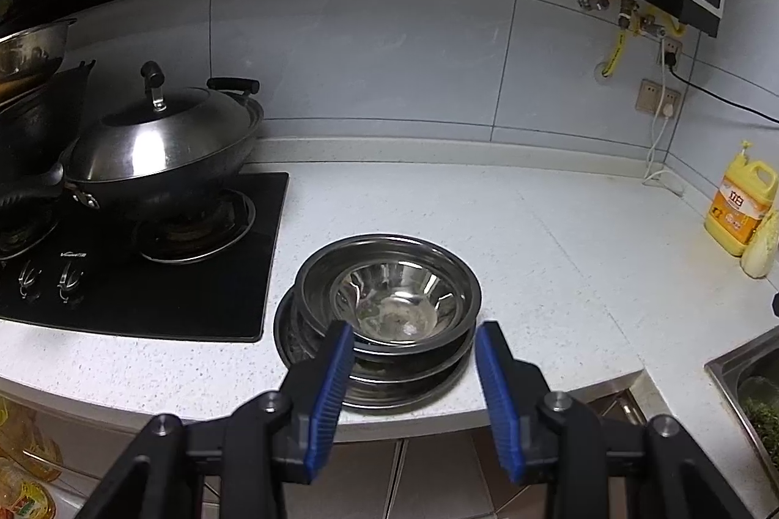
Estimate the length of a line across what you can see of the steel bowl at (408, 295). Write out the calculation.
Actual size ≈ 18.0 cm
Edge pixels: (296, 282), (480, 305)
Size in pixels = sqrt((480 - 296)^2 + (305 - 282)^2) = 185 px
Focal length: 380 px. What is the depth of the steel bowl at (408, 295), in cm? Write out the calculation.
Distance = focal length * actual size / size in pixels = 380 * 18.0 / 185 = 37.0 cm
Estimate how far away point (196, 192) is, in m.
0.399
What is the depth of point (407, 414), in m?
0.316
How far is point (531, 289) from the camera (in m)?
0.485
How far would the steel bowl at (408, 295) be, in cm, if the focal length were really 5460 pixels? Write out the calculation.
Distance = focal length * actual size / size in pixels = 5460 * 18.0 / 185 = 531.2 cm
